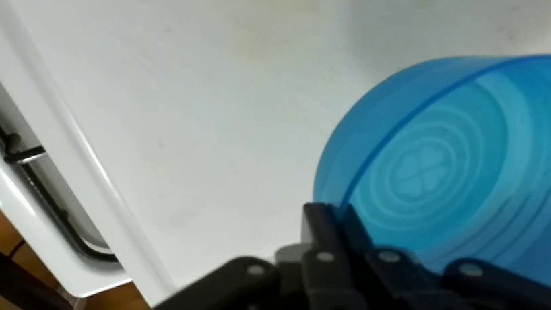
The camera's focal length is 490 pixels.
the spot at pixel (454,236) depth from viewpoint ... 22.2 cm.
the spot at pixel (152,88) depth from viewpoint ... 22.3 cm.
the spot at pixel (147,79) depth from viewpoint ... 22.0 cm.
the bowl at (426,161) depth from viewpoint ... 20.8 cm.
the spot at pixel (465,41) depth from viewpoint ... 24.8 cm.
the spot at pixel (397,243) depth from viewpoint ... 21.9 cm.
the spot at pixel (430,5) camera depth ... 23.4 cm.
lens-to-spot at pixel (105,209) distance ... 25.3 cm.
